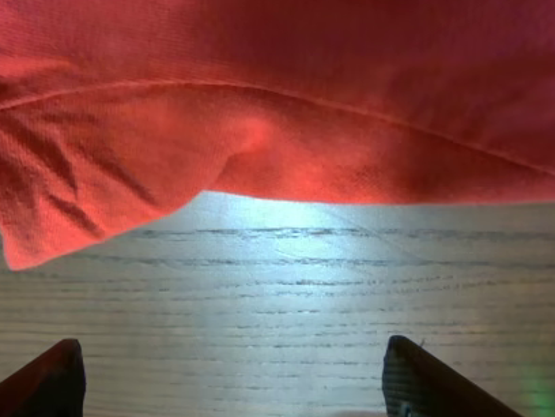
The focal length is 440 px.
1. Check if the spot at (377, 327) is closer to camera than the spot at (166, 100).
Nope.
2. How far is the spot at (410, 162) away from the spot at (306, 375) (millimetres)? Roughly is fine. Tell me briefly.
96 mm or so.
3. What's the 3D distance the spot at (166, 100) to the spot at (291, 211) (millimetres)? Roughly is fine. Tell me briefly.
roughly 49 mm
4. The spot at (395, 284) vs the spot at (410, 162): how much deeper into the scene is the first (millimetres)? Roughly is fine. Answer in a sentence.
The gap is 34 mm.
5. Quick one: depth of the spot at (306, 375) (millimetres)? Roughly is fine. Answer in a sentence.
That's 166 mm.
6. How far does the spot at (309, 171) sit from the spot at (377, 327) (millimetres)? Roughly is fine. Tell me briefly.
~69 mm
